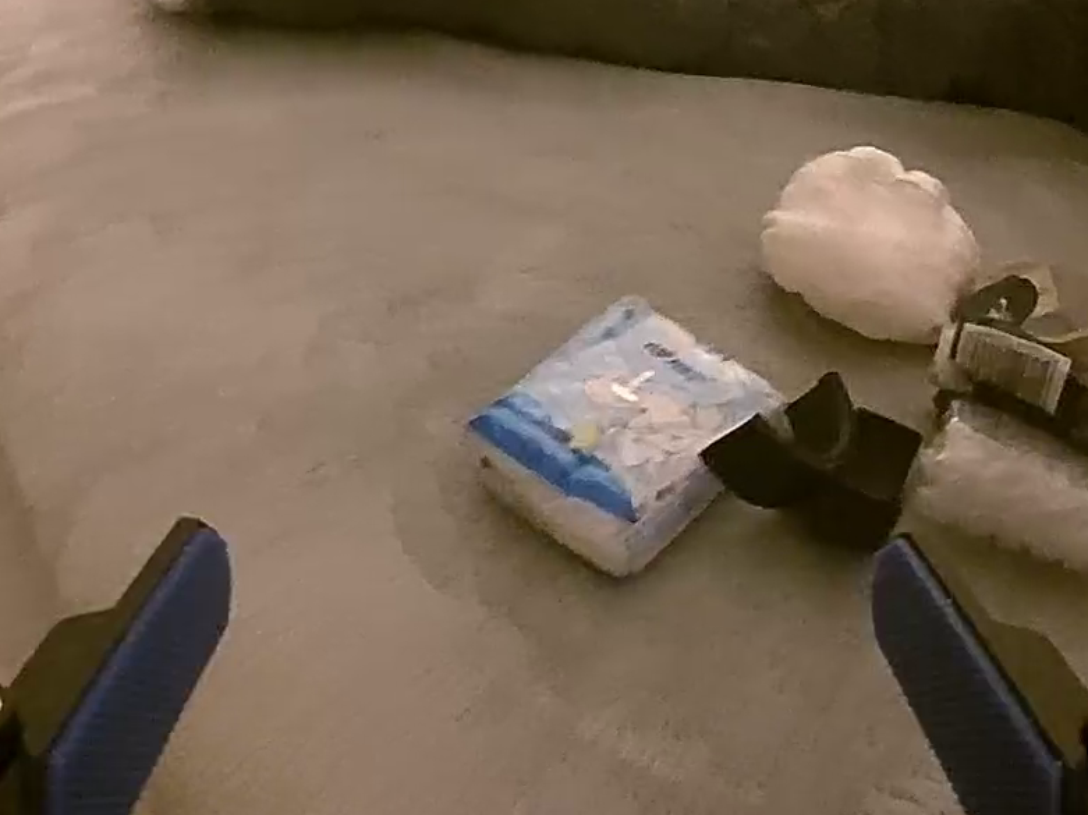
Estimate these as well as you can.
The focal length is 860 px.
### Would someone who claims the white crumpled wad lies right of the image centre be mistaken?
no

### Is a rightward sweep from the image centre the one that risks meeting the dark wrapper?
yes

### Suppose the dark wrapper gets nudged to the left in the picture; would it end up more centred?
yes

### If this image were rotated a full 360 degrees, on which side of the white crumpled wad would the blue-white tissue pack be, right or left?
left

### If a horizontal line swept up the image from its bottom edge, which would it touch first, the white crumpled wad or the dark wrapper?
the dark wrapper

